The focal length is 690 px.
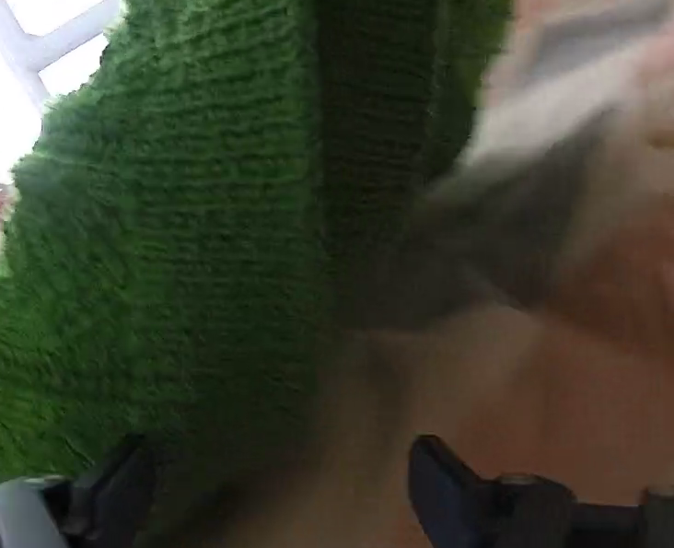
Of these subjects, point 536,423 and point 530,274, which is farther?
point 530,274

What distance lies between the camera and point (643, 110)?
30.3 cm

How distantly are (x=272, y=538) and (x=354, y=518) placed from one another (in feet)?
0.088

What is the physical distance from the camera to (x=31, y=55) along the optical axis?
252.8 centimetres

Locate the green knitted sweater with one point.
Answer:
(259, 137)

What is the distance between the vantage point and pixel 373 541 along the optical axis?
6.70 inches

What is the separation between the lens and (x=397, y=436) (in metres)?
0.203

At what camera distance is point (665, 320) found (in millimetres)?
187

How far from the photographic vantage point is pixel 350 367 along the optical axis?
248 mm

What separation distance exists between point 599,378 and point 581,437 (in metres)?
0.024

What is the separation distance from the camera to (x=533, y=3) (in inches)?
22.50

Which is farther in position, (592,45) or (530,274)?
(592,45)

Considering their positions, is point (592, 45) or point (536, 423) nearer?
point (536, 423)

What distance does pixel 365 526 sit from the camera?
176 millimetres

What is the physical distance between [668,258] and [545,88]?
0.767ft

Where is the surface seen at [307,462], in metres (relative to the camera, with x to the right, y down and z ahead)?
(-0.009, 0.060, 0.212)

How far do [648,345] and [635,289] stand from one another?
0.099 ft

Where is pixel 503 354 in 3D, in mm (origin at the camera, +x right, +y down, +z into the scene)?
(54, 26, 215)
